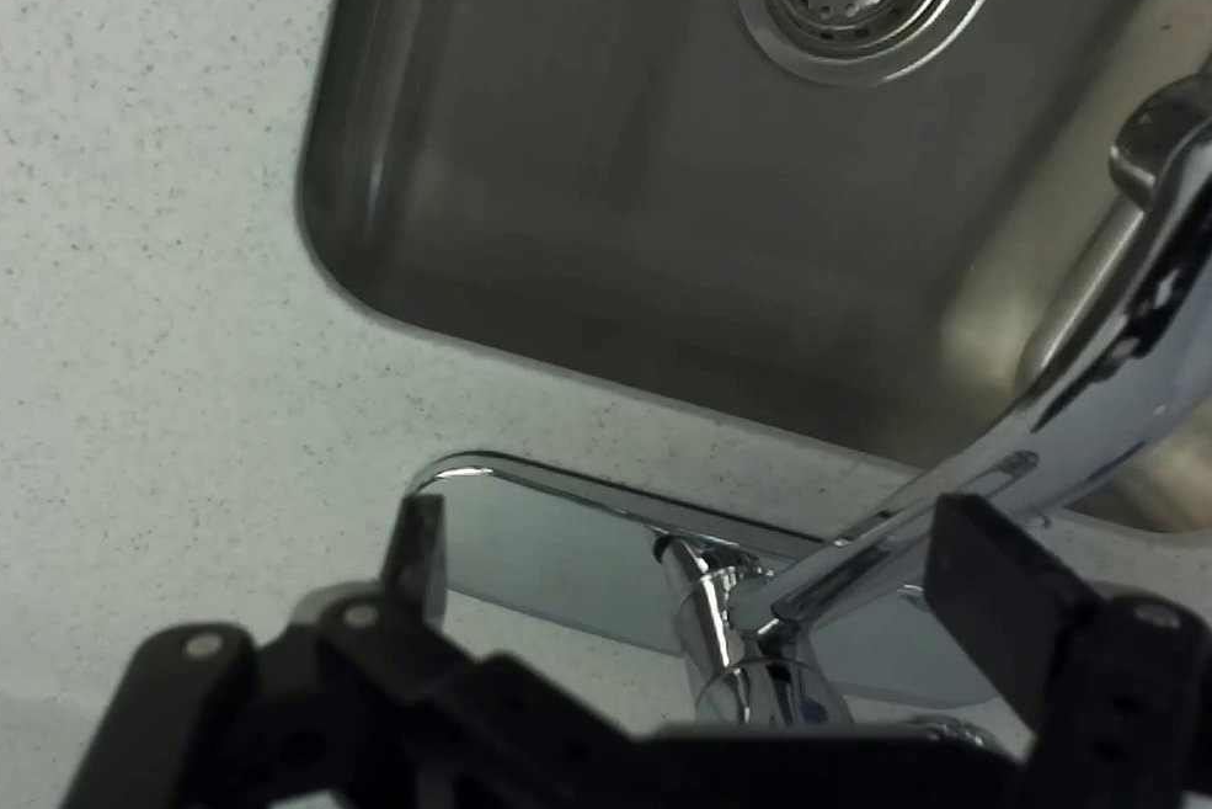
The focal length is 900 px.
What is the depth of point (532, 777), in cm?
8.2
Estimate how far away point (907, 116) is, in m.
0.425
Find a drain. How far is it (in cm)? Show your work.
Position in the image: (850, 24)
Opposite edges: (745, 24), (966, 24)
Apparent size = 966 - 745 = 221 px
True size: about 10.0 cm
Depth = focal length * true size / apparent size = 900 * 10.0 / 221 = 40.7 cm
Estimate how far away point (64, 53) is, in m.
0.258
